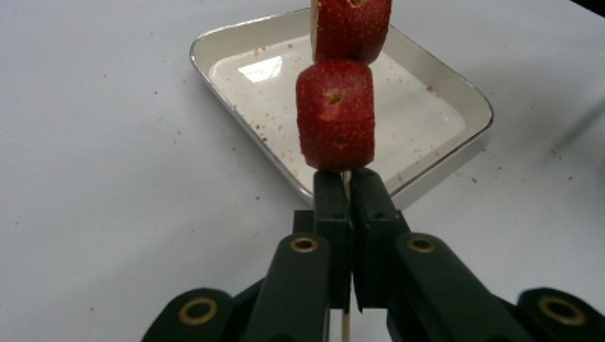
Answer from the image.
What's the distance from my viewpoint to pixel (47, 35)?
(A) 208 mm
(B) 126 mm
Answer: A
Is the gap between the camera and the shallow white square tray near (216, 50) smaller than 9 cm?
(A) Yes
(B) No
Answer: B
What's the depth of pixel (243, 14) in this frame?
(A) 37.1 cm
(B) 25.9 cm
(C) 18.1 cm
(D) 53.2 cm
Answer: B
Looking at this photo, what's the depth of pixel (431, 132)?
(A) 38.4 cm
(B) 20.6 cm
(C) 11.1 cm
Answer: B
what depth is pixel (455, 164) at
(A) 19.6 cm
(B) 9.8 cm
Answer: A
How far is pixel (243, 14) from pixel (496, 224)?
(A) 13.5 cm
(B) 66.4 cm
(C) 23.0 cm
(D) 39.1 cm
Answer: C
